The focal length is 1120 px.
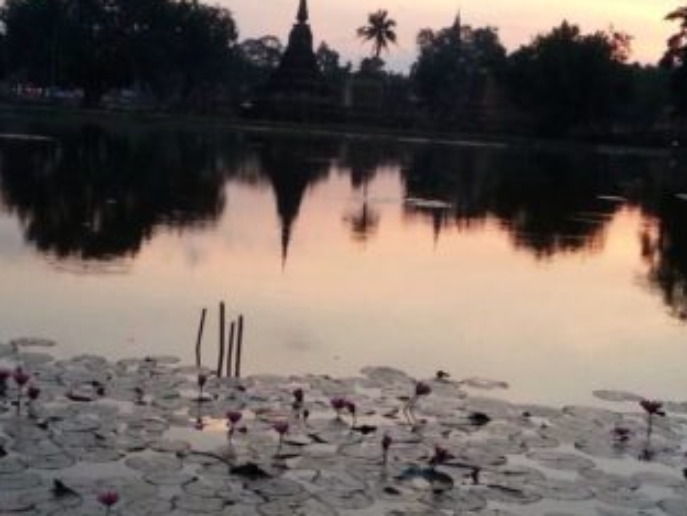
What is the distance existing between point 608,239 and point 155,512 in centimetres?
2208

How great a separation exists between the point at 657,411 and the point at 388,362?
359 centimetres

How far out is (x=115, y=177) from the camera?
33024 millimetres

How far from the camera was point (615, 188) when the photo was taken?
45816 millimetres

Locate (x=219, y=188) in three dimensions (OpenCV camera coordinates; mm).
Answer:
(-3677, -2047, 32777)

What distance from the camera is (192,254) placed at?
19754 millimetres

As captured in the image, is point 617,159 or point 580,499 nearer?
point 580,499

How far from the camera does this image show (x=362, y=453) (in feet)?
30.5

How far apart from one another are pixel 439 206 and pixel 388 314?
1684 centimetres

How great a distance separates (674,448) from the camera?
10519mm

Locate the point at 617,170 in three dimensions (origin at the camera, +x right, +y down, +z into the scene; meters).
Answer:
(14.19, -4.56, 59.42)

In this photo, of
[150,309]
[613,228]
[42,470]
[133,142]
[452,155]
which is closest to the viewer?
[42,470]

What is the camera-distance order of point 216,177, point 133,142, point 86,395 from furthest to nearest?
point 133,142 → point 216,177 → point 86,395

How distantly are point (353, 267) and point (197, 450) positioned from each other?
1160cm

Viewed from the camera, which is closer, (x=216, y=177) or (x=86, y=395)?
(x=86, y=395)

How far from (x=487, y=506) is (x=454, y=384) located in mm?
3865

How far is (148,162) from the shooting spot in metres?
41.1

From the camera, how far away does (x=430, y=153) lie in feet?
221

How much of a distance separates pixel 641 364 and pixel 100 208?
1419cm

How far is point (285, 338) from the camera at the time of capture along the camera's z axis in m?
13.9

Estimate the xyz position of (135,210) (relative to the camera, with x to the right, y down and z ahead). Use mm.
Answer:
(-4768, -1081, 25305)

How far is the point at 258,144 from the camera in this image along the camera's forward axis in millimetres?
63361
